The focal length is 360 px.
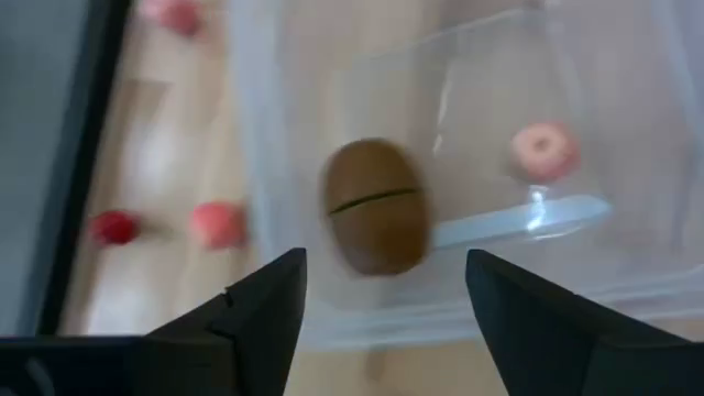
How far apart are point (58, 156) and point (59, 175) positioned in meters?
0.01

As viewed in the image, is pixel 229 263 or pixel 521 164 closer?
pixel 521 164

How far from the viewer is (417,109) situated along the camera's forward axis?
201 millimetres

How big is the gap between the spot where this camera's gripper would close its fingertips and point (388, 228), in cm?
4.6

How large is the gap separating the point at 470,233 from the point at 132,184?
0.23 metres

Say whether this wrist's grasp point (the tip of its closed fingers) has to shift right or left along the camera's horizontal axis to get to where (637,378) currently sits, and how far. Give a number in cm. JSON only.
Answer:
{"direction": "right", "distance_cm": 3.0}

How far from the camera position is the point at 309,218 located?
0.21 metres

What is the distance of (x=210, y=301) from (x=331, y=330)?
146 millimetres

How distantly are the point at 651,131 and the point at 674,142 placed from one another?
11 millimetres

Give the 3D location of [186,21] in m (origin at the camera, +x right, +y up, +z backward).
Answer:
(-0.110, 0.118, -0.231)

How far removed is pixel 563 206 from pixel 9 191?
15.46 inches

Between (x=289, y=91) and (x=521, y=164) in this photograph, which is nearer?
(x=521, y=164)

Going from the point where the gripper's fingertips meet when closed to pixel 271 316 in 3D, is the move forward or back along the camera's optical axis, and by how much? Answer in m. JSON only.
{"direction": "back", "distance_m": 0.036}

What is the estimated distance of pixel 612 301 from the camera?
168mm

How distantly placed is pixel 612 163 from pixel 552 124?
0.04 meters

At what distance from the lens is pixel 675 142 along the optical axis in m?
0.17

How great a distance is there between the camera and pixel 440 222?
193 mm

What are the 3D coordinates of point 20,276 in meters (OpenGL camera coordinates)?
(-0.254, -0.057, -0.268)

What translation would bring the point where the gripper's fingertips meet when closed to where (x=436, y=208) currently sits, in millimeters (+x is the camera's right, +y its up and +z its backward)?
(34, 15, -85)

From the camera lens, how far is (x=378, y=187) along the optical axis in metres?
0.16

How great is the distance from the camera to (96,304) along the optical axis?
0.839 feet

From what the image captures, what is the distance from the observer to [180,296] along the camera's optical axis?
23.6 centimetres

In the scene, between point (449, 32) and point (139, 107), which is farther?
point (139, 107)

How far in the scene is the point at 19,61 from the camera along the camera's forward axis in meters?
0.29

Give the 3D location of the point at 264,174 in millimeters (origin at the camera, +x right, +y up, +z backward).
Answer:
(-57, 17, -226)
